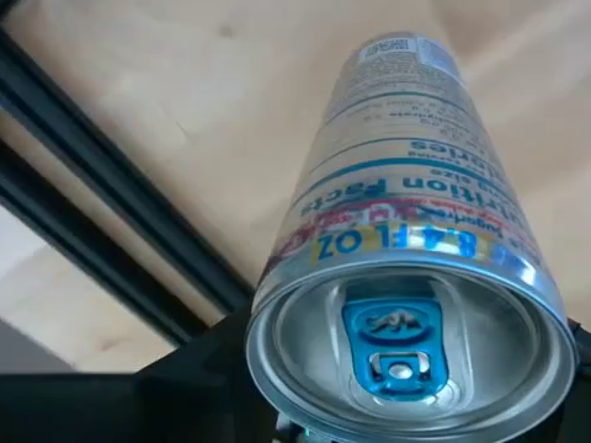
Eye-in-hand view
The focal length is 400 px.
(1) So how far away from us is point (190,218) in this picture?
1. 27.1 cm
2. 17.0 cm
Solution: 1.
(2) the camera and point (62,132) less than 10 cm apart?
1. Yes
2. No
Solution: 2.
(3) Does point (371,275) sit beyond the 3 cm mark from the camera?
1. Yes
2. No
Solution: 1.
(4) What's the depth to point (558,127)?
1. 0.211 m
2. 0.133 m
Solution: 1.
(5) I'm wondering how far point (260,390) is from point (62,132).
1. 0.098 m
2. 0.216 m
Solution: 2.
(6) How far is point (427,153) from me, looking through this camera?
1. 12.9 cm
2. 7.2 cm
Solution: 2.
